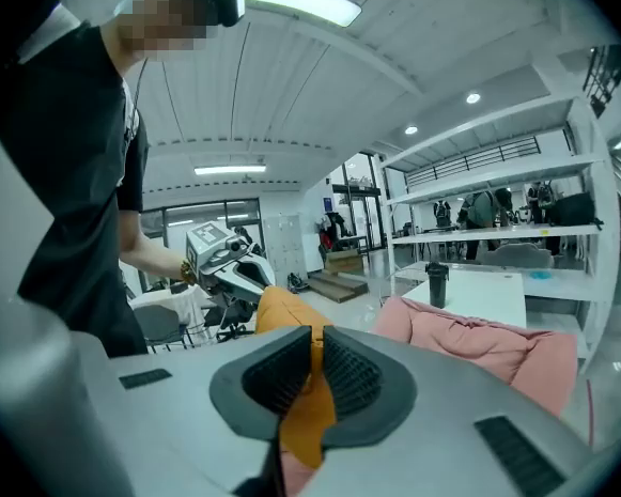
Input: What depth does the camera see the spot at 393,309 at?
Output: roughly 56 centimeters
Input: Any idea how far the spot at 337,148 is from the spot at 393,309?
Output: roughly 335 centimeters
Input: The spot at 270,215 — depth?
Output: roughly 455 centimeters
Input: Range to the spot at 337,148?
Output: roughly 298 centimeters
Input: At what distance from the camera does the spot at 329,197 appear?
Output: roughly 525 centimeters
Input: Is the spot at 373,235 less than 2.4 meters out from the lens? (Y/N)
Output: N
